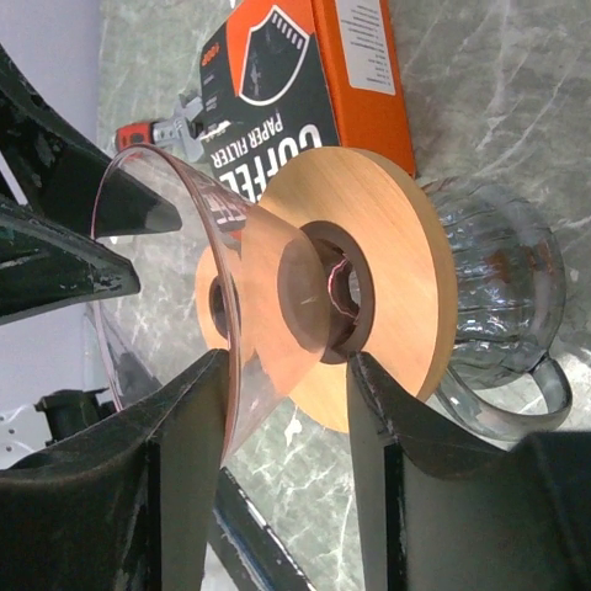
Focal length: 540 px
Prompt: Fingertips to the box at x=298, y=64: how far?
A: 0.205m
B: 0.298m
C: 0.435m
D: 0.634m
Response: A

